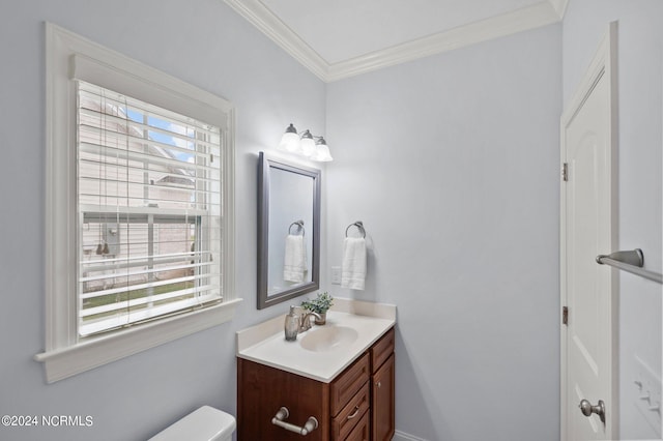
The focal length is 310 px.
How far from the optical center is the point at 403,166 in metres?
2.09

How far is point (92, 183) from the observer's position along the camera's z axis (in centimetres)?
108

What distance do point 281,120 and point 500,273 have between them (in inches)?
63.3

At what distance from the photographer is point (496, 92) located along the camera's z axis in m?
1.83

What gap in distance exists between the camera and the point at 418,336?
2039 millimetres

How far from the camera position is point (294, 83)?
2066 mm

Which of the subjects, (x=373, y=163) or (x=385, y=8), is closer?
(x=385, y=8)

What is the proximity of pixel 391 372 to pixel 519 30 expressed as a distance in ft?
7.21

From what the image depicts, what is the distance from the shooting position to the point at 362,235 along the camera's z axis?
2.22m

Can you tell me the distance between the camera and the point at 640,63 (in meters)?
0.73

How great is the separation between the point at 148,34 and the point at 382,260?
1.75m

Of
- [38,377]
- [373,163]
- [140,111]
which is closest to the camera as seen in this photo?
[38,377]

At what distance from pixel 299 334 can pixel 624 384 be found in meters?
1.43

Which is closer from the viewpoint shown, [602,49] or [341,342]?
[602,49]

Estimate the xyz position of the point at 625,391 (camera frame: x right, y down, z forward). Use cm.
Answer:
(74, 43, 78)

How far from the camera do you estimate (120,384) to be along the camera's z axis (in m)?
1.12

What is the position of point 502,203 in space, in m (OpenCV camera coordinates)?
(1.00, -0.10, 1.81)

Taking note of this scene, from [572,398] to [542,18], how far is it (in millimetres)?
1948

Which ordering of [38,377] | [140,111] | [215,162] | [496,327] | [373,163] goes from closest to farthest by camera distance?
[38,377]
[140,111]
[215,162]
[496,327]
[373,163]

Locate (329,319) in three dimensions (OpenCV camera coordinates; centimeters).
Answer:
(-1, 69, 216)

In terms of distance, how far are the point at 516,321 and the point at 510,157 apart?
937 mm

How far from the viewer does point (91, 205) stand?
107 centimetres

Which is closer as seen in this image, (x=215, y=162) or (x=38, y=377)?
(x=38, y=377)
